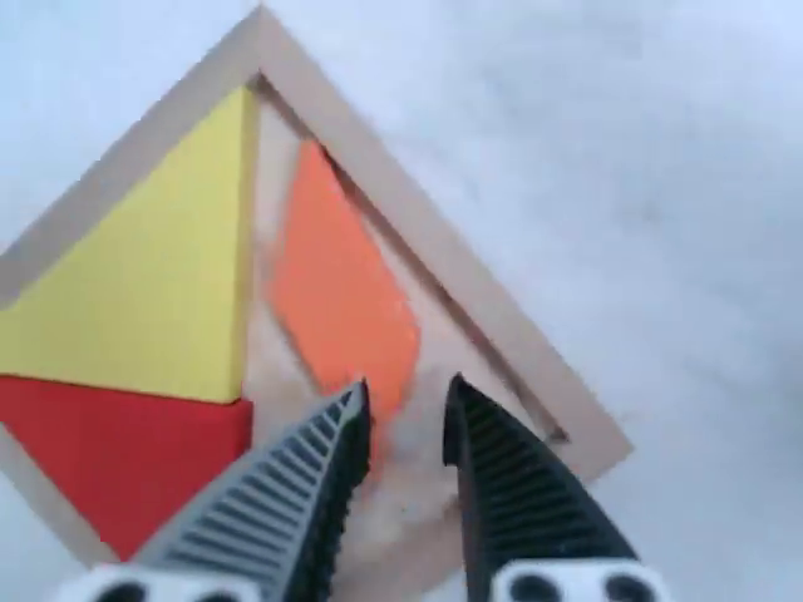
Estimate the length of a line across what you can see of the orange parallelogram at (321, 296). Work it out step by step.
Physical size ≈ 2.7 cm
Endpoints: (280, 321), (385, 258)
Size in the image = √((385 - 280)² + (321 - 258)²) = 122 px
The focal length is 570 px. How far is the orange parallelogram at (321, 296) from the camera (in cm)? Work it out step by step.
Depth = focal length × physical size / size in the image = 570 × 2.7 / 122 = 12.6 cm
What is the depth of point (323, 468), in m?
0.096
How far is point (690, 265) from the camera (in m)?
0.119
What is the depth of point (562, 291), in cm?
12.3
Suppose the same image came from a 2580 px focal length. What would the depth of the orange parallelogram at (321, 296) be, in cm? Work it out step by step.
Depth = focal length × physical size / size in the image = 2580 × 2.7 / 122 = 57.1 cm
